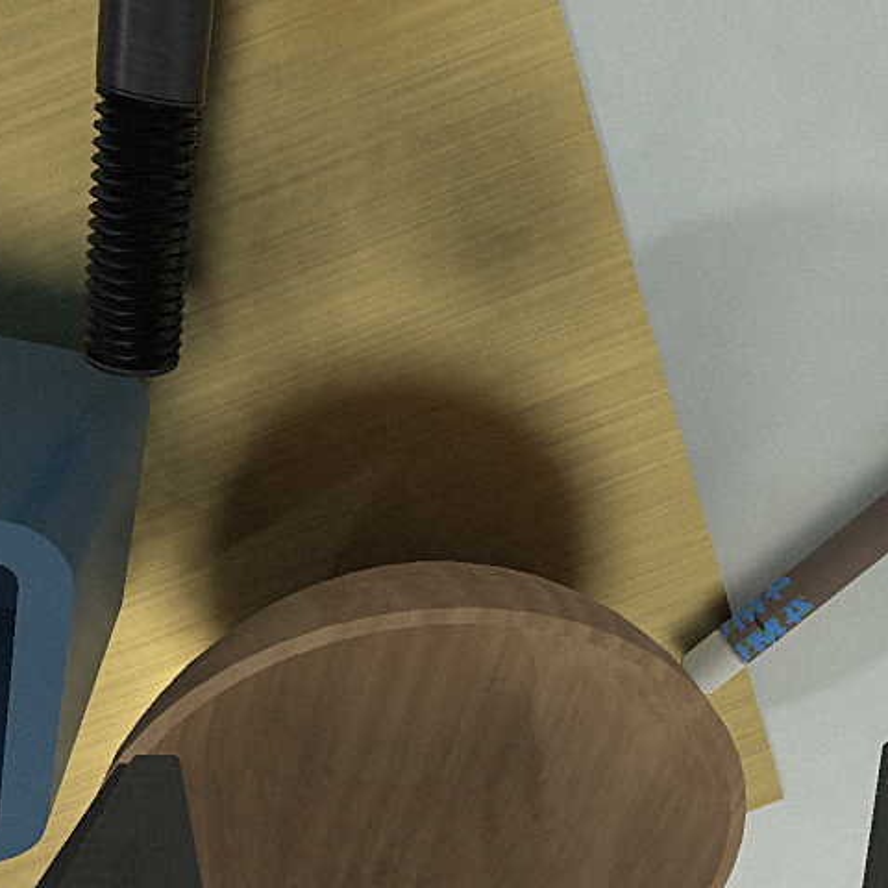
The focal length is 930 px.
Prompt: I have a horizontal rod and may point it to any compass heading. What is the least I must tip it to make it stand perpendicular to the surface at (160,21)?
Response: Approximately 77 degrees

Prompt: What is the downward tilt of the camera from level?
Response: Approximately 62 degrees

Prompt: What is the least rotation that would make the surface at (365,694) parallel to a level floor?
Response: Approximately 0 degrees

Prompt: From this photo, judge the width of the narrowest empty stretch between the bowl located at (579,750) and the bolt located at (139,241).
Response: Approximately 0.045 m

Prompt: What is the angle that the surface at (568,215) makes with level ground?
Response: Approximately 0 degrees

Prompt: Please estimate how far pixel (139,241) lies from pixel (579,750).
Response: Approximately 0.152 m

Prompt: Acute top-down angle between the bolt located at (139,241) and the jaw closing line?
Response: Approximately 75 degrees

